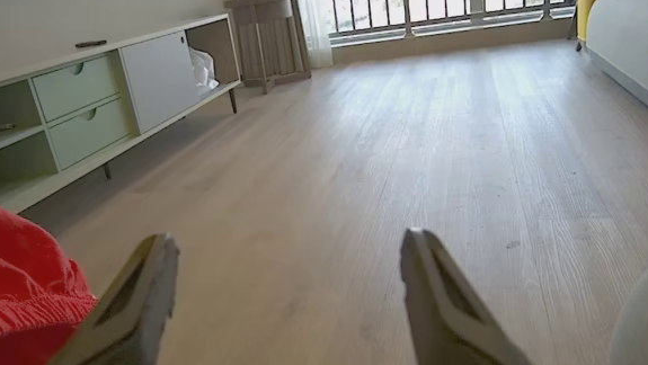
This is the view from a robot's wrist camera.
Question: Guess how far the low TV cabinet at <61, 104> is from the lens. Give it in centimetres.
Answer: around 159 cm

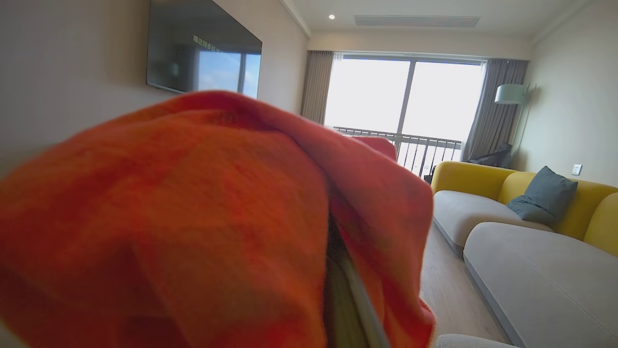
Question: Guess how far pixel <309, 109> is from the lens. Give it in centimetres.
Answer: around 364 cm

